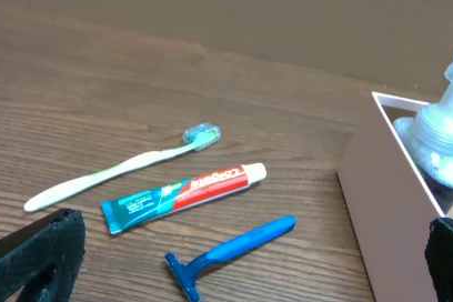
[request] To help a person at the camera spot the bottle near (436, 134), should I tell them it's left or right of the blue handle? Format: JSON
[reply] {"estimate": "right"}
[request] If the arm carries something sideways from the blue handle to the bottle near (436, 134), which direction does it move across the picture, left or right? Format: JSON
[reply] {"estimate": "right"}
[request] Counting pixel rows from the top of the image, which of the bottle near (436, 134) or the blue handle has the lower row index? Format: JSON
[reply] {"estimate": "the bottle"}
